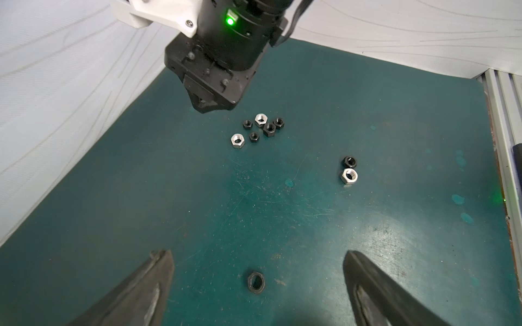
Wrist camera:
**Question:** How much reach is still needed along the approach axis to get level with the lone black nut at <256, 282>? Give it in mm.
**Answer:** about 91 millimetres

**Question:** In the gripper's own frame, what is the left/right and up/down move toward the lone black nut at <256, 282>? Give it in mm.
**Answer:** left: 3 millimetres; down: 171 millimetres

